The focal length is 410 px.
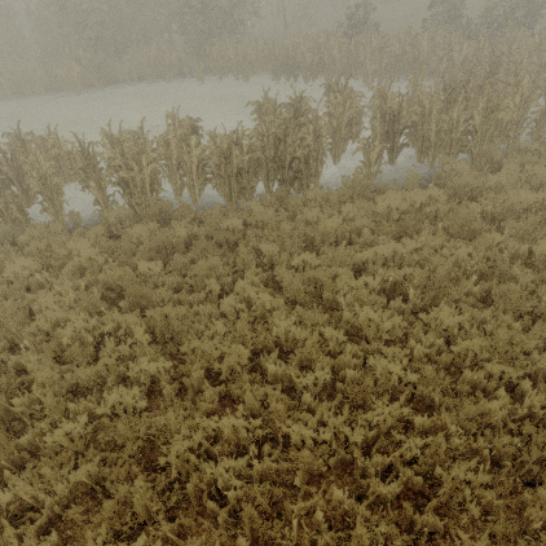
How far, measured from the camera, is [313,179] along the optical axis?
11.6 m

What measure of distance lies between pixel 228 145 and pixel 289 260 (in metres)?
3.56

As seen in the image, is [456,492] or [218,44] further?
[218,44]

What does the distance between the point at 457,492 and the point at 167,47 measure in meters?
28.0

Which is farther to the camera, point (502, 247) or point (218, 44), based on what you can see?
point (218, 44)

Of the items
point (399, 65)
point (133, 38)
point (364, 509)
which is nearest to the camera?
point (364, 509)

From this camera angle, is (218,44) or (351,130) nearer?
(351,130)

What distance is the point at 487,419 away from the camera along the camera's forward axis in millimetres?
5040

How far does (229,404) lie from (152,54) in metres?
25.1

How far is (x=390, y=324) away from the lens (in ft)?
19.9

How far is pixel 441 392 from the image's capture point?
5614 mm

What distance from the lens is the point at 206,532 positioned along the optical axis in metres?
4.15

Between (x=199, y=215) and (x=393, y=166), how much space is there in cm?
616

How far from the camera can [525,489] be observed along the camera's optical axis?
4.31 meters

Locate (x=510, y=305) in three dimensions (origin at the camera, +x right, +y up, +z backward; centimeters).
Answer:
(371, -57, -670)

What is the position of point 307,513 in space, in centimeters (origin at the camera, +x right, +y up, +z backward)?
(39, -270, -435)

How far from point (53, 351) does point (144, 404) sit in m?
2.47

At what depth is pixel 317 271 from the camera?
24.1 feet

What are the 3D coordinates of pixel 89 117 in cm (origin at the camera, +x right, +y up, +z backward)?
(-896, 743, -2089)

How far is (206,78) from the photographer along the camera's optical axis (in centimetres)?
2571

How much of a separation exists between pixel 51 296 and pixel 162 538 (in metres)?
5.18

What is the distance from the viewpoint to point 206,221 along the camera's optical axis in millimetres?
9802

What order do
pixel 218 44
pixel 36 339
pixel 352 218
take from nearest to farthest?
pixel 36 339, pixel 352 218, pixel 218 44
